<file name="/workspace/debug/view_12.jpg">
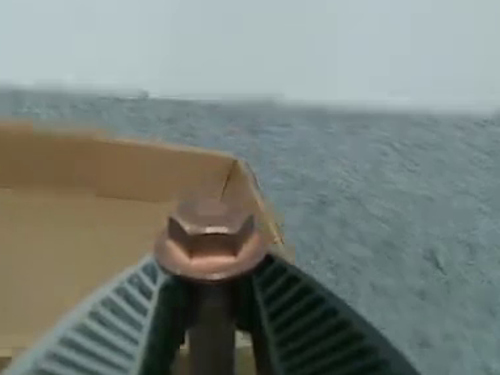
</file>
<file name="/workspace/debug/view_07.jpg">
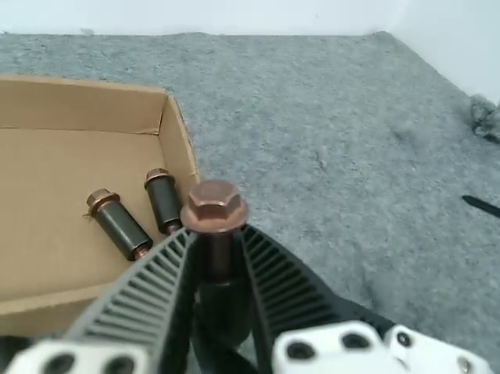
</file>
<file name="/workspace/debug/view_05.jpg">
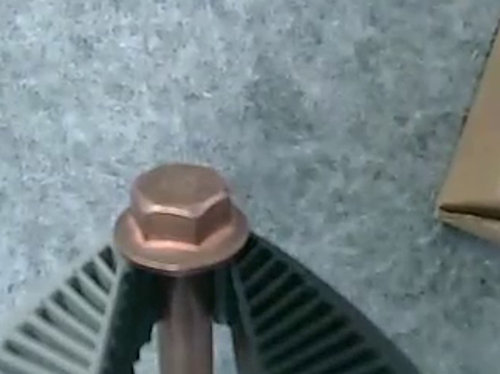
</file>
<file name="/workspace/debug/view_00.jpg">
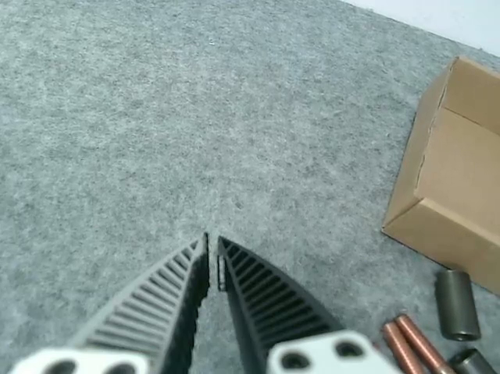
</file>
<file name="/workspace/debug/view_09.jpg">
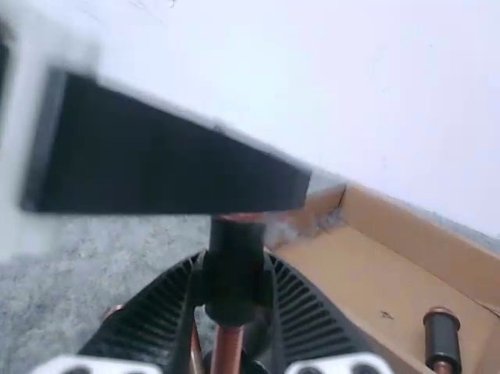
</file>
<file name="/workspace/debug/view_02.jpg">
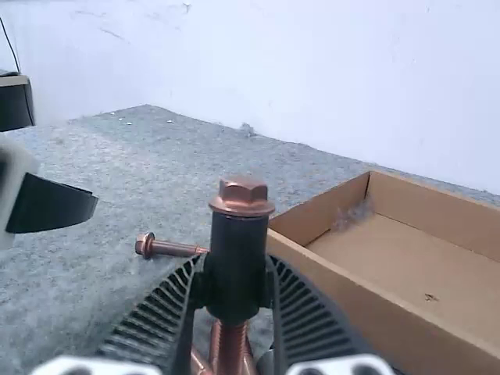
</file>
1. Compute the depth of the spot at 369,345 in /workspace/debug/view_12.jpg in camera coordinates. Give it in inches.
3.7
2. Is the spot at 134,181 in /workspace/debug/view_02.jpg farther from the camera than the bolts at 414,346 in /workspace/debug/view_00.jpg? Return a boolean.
true
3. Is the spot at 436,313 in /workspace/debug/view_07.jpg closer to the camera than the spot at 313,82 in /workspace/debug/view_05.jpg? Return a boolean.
false
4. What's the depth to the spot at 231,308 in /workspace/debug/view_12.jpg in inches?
4.7
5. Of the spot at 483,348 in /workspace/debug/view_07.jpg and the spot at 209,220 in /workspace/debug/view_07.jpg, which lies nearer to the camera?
spot at 209,220 in /workspace/debug/view_07.jpg
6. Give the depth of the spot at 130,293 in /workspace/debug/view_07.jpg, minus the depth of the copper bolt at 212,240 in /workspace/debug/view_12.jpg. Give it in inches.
-1.0
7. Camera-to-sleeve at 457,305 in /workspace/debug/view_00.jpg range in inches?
8.6
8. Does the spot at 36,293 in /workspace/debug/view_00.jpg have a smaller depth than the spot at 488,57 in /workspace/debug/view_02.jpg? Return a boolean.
true
